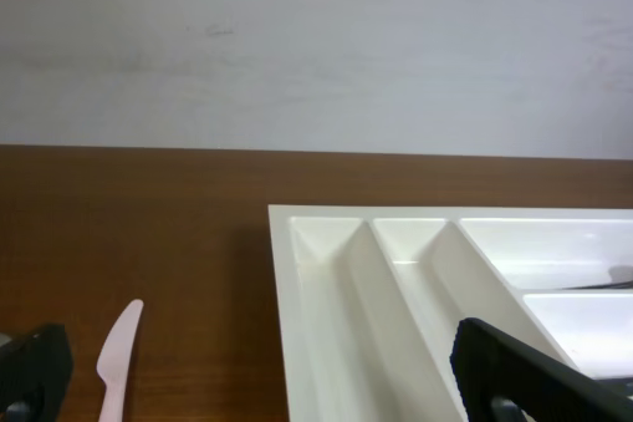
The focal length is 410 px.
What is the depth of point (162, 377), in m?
0.273
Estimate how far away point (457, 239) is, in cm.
37.0
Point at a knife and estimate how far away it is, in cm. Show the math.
Position in the image: (116, 354)
Edges: (99, 357), (129, 362)
Apparent size = sqrt((129 - 99)**2 + (362 - 357)**2) = 30 px
Real size ~ 2.2 cm
Depth = focal length * real size / apparent size = 410 * 2.2 / 30 = 30.1 cm
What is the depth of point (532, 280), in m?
0.383
